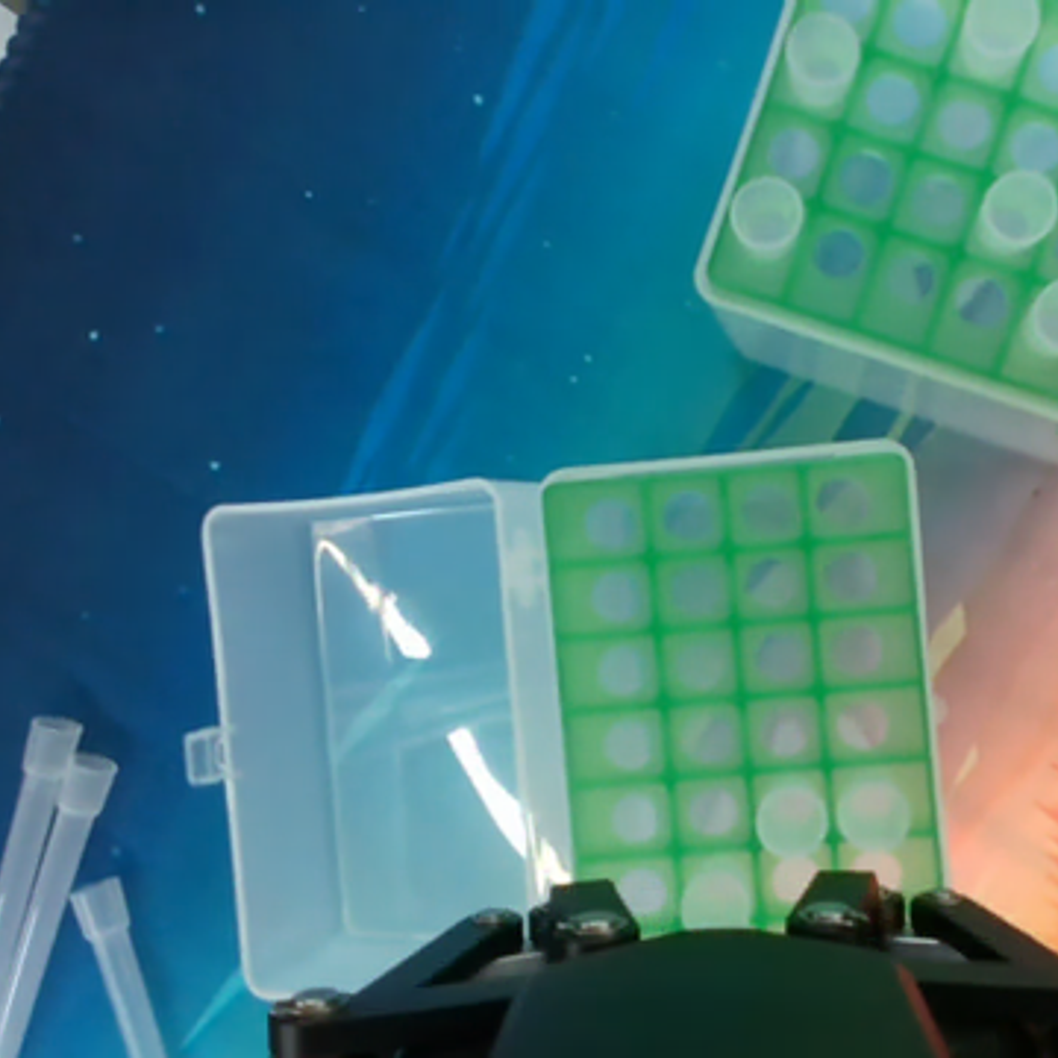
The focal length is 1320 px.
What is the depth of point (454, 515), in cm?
43.5
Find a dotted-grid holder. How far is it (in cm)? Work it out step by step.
Pixel: (736, 589)
Endpoints: (564, 708), (924, 678)
Apparent span = √((924 − 564)² + (708 − 678)²) = 361 px
Real span ≈ 8.2 cm
Distance from the camera = focal length × real span ÷ apparent span = 1320 × 8.2 ÷ 361 = 30.0 cm
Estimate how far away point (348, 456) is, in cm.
43.8
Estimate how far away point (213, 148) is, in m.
0.437
